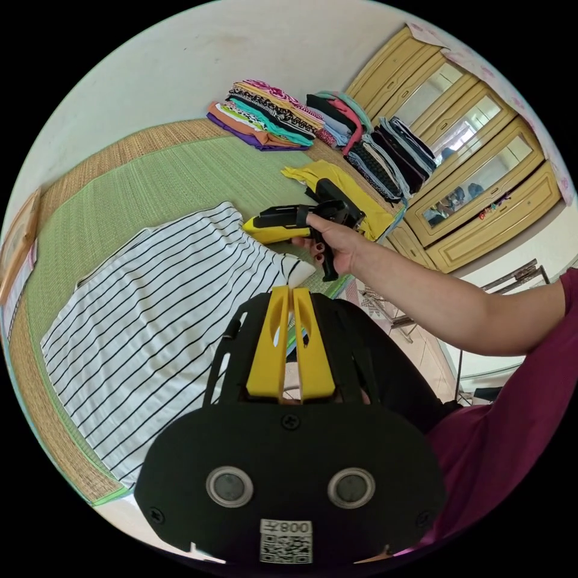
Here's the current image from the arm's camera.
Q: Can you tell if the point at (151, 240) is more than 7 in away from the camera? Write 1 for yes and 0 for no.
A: 1
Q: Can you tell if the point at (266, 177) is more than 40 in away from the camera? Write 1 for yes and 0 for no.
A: 0
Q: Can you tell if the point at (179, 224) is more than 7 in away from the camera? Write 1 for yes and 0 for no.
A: 1
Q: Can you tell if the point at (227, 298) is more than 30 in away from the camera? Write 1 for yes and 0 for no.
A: 0
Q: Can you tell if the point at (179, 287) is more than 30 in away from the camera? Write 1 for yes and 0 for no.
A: 0
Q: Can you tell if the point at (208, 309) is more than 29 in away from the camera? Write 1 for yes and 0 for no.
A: 0
